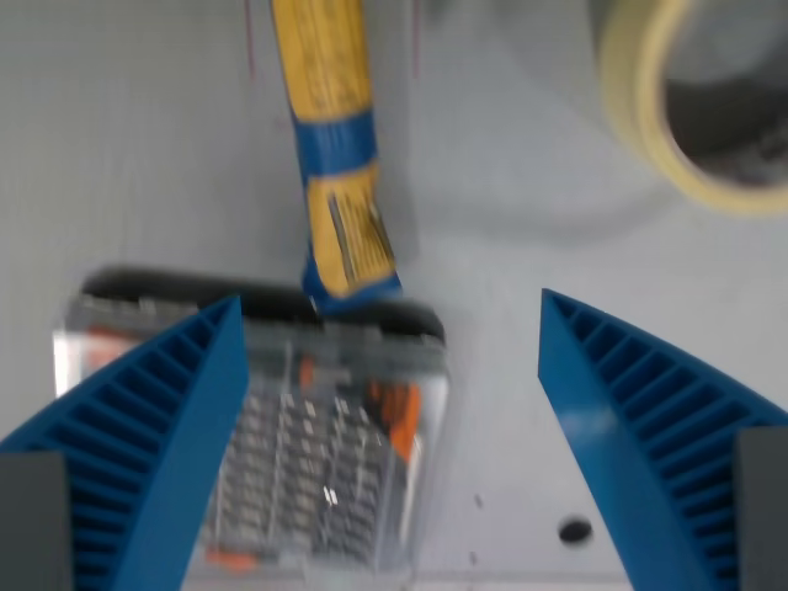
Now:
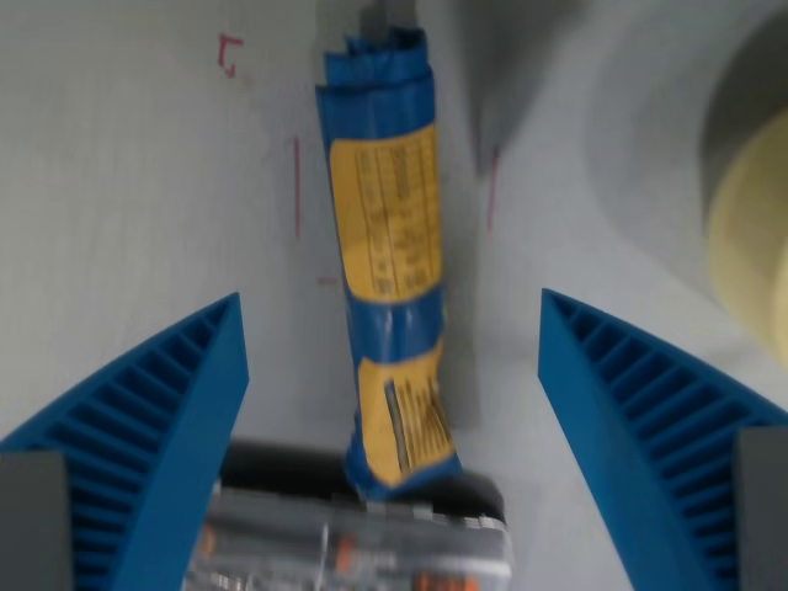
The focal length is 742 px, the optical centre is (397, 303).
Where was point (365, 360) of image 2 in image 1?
[310, 178]
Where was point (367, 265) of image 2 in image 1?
[306, 86]
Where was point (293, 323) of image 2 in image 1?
[253, 164]
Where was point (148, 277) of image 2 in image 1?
[126, 124]
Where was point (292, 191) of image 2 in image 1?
[245, 41]
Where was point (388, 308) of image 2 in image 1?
[326, 126]
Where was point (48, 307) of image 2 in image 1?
[43, 154]
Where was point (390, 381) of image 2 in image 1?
[332, 194]
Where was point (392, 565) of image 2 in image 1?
[348, 381]
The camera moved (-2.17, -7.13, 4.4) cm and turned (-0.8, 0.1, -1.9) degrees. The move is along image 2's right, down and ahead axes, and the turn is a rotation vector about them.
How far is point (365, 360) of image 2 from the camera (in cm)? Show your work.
Match in image 1: (310, 178)
Lens distortion: small
Corrected for the turn = (310, 178) rotated by (0.8, -0.1, 1.9) degrees = (313, 164)
Parallax in y = 164 - 360 = -196 px
Pixels from centre = 164 - 303 = -139 px
Depth = (focal length · move down - pixels from centre · move ahead) / parallax = (742 · (-7.13) - (-139) · 4.4) / (-196) = (-5290.46 - (-611.6)) / (-196) = -4678.86 / (-196) = 23.9 cm
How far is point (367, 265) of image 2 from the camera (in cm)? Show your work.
Match in image 1: (306, 86)
Lens distortion: small
Corrected for the turn = (306, 86) rotated by (0.8, -0.1, 1.9) degrees = (312, 72)
Parallax in y = 72 - 265 = -193 px
Pixels from centre = 72 - 303 = -231 px
Depth = (focal length · move down - pixels from centre · move ahead) / parallax = (742 · (-7.13) - (-231) · 4.4) / (-193) = (-5290.46 - (-1016.4)) / (-193) = -4274.06 / (-193) = 22.1 cm
